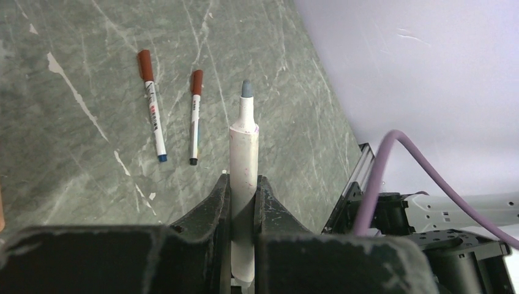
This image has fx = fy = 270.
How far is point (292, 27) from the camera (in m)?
0.649
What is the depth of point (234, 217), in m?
0.090
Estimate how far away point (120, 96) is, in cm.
30.1
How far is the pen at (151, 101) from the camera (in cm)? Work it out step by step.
Real span: about 14.0 cm
Edges: (143, 50), (161, 161)
Apparent span = sqrt((161 - 143)^2 + (161 - 50)^2) = 112 px
Distance = focal length * real span / apparent span = 270 * 14.0 / 112 = 33.8 cm
